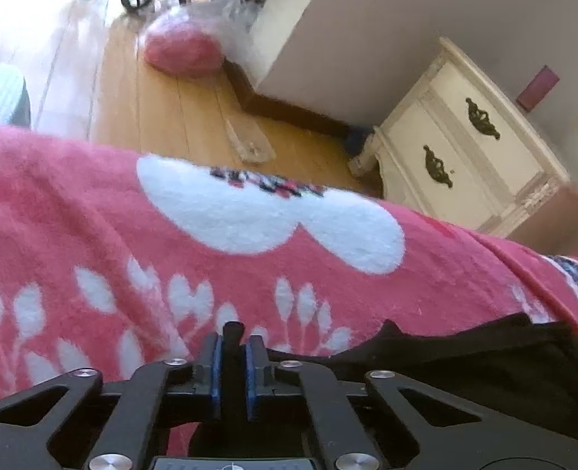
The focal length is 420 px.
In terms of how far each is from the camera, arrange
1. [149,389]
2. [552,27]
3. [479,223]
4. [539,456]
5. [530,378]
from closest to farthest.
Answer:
[539,456] → [149,389] → [530,378] → [479,223] → [552,27]

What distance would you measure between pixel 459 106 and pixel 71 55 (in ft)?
3.675

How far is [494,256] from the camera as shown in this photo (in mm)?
406

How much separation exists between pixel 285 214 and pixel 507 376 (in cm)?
20.4

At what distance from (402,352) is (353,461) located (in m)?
0.151

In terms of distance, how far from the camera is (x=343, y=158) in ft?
4.613

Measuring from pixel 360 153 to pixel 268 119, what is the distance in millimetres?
333

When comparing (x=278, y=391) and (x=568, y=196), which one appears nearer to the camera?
(x=278, y=391)

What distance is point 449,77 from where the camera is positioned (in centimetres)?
104.7

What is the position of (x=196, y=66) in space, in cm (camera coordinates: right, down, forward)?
(-27.9, -53.6, 122.4)

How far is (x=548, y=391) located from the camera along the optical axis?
28.2 centimetres

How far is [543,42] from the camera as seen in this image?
1.176m

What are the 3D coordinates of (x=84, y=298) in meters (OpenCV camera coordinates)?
(-0.080, 0.025, 0.148)

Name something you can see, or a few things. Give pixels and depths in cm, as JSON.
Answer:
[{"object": "pink flowered blanket", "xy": [9, 225], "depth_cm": 14.6}, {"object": "black garment", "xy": [472, 370], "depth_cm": 24.7}]

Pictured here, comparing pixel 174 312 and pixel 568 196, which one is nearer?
pixel 174 312

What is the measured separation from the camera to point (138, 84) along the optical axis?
1.117m

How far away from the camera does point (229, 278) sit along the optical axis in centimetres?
19.8

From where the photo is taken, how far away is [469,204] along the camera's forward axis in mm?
988
